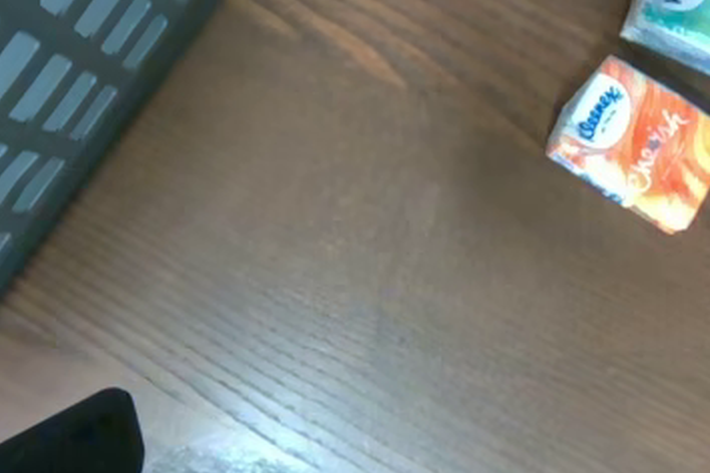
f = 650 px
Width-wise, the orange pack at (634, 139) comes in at 3in.
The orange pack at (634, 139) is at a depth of 12in.
